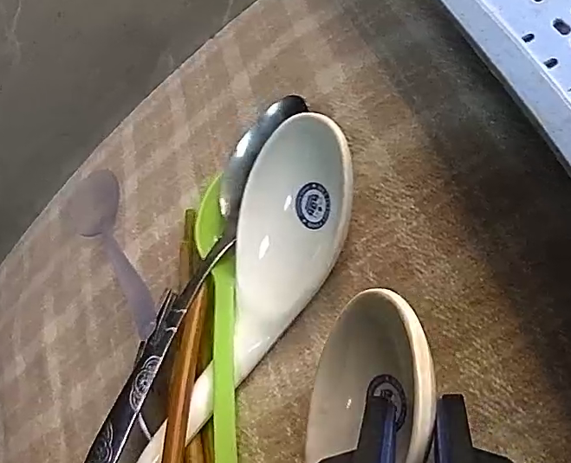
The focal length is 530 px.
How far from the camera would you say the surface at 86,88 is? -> 36.5 cm
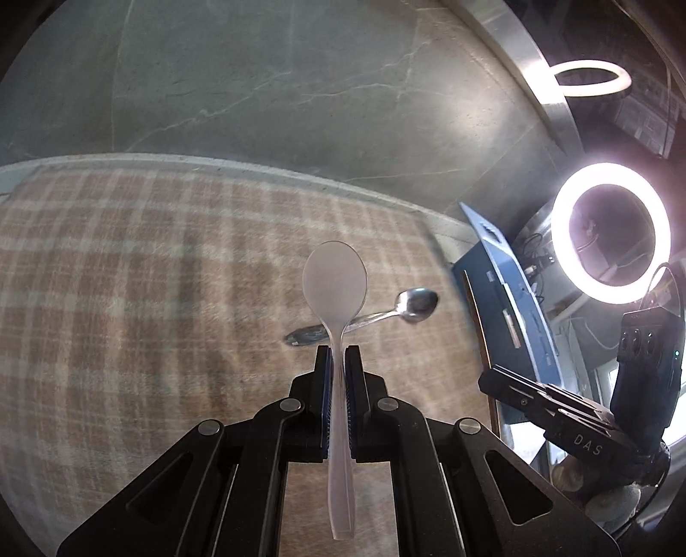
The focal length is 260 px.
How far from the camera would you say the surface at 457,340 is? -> 27.9 cm
